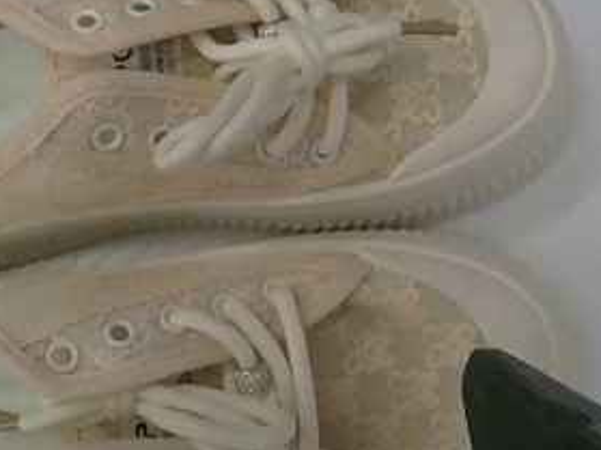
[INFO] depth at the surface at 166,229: 26.7 cm
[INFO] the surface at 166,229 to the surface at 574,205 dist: 14.4 cm
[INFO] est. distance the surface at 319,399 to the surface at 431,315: 4.1 cm
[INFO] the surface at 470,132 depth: 25.8 cm
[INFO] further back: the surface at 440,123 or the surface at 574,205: the surface at 574,205
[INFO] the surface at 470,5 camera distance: 26.2 cm
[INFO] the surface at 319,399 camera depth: 24.8 cm
